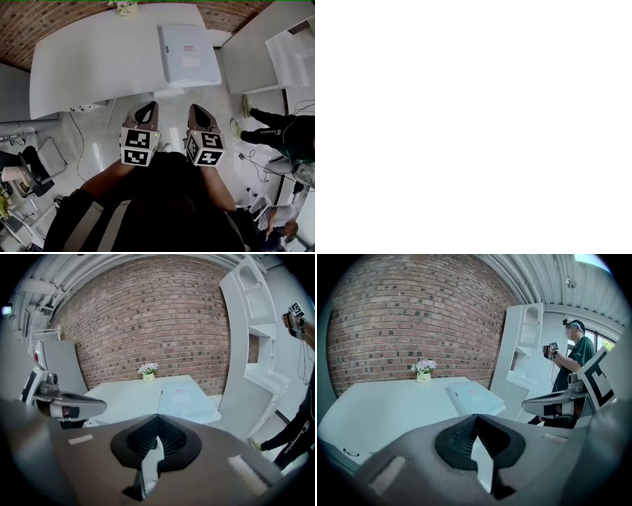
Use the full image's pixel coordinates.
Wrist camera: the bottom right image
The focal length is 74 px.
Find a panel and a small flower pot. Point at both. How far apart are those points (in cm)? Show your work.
Panel: pixel (475, 398), depth ≈ 40.1 cm
Small flower pot: pixel (423, 372), depth ≈ 50.3 cm
Difference in the image plane ≈ 42.8 cm
Depth difference = 50.3 - 40.1 = 10.2 cm
Total distance = sqrt(difference in the image plane^2 + depth difference^2) = sqrt(42.8^2 + 10.2^2) = 44.0 cm
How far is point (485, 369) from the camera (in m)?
1.144
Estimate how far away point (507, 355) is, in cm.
99.6
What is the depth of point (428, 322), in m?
0.484
